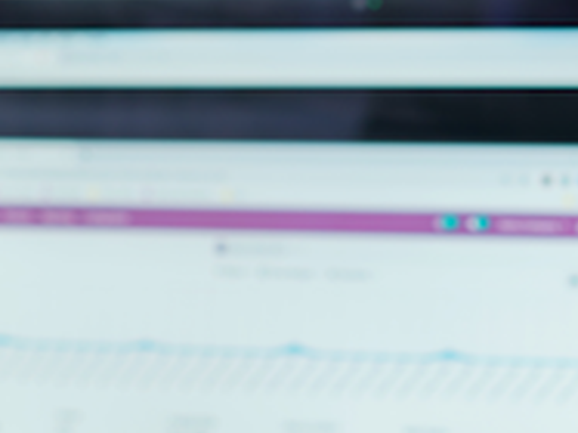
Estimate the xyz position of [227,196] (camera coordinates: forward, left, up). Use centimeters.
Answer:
(62, 3, 1)

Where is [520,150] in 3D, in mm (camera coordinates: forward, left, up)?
(610, -100, 28)

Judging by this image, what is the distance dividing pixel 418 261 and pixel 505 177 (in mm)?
52

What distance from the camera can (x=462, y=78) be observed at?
0.62 m

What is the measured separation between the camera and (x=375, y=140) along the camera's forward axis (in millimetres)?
617

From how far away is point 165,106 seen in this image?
0.62 meters

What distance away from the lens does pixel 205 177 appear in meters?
0.62

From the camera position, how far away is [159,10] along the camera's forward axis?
625mm

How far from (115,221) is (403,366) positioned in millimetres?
149

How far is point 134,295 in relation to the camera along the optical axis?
624 millimetres

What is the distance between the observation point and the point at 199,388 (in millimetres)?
621

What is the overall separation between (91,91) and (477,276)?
0.65 feet

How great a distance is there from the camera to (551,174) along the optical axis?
61 cm

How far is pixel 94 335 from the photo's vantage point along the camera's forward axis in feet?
2.05

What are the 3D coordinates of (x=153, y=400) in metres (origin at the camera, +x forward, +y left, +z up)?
(0.62, 0.06, -0.09)
